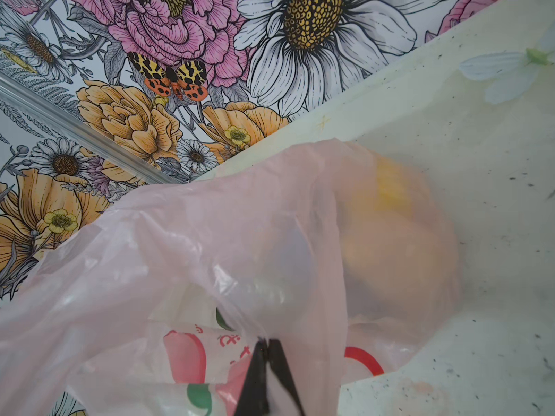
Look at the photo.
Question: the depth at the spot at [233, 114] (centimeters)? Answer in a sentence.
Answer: The estimated depth of the spot at [233, 114] from the camera is 52.2 centimeters.

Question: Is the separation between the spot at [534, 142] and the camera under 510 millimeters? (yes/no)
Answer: yes

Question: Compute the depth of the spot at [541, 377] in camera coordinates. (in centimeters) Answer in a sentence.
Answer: The spot at [541, 377] has a depth from the camera of 15.3 centimeters.

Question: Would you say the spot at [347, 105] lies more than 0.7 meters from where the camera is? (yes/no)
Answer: no

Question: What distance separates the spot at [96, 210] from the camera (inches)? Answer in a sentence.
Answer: The estimated depth of the spot at [96, 210] from the camera is 24.4 inches.

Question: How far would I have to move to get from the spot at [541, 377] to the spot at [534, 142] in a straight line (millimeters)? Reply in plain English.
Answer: Straight-line distance, the spot at [541, 377] to the spot at [534, 142]: 173 millimeters.

